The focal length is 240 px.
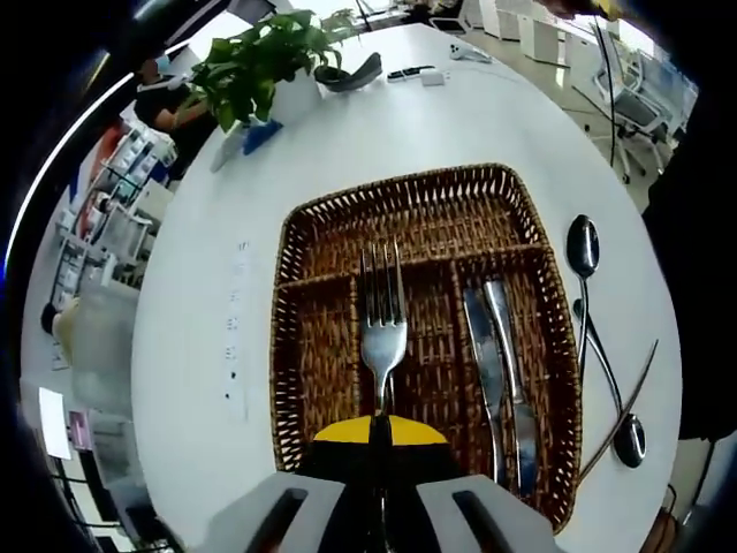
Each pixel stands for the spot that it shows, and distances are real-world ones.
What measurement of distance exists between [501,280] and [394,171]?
20.1 centimetres

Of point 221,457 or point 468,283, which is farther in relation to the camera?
point 221,457

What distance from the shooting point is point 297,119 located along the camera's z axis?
44.4cm

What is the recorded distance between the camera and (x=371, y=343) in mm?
131

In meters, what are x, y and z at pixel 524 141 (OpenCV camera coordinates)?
(0.207, -0.229, 0.254)

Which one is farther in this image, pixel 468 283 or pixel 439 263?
pixel 468 283

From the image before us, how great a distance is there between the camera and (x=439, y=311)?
0.21 m

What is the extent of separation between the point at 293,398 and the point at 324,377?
39mm

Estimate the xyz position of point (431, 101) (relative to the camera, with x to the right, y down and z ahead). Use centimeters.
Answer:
(8.9, -36.0, 33.1)

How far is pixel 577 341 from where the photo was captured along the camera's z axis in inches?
6.92

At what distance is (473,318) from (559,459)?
0.524ft

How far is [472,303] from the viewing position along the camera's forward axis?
20.6 cm

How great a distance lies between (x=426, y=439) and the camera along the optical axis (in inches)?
3.19

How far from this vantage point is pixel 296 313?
0.798 feet

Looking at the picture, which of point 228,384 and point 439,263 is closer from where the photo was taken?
point 439,263

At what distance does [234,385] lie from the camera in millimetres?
268

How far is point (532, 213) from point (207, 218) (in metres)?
0.59

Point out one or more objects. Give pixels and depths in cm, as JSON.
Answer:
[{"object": "knife", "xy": [484, 375], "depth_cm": 18.6}, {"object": "wicker tray", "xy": [311, 300], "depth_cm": 24.7}, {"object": "basket", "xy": [309, 380], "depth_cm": 23.1}, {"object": "fork", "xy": [381, 326], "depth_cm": 13.5}, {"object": "table", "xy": [380, 127], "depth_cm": 33.8}]
